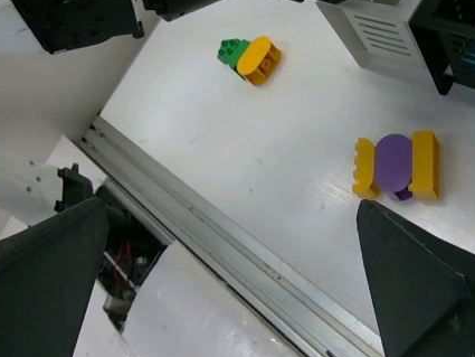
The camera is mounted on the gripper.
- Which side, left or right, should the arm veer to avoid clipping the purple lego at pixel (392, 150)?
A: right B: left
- B: left
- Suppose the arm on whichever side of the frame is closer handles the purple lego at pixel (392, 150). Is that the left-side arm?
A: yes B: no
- B: no
